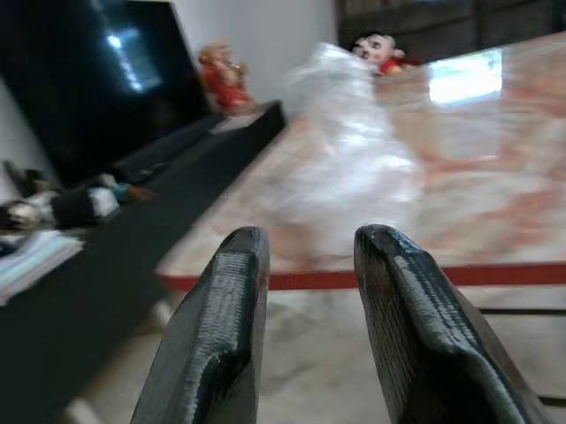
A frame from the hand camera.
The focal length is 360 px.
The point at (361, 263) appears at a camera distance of 9.5 cm.
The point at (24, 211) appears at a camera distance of 110.5 cm.
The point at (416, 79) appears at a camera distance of 80.0 cm.
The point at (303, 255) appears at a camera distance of 27.8 cm.
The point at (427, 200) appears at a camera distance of 30.8 cm.
